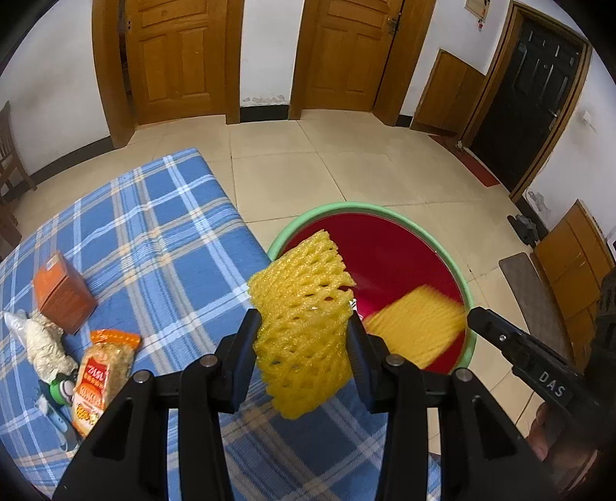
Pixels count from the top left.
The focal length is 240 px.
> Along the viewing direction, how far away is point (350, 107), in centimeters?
The camera is 180.3 cm from point (350, 107).
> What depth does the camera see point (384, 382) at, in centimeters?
It's about 6.7 cm away.
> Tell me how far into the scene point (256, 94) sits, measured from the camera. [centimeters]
131.1 cm from the camera.
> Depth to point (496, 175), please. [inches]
Estimated at 68.2 in.
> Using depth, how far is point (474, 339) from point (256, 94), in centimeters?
roughly 169.4 cm
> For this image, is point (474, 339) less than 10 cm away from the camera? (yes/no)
No.
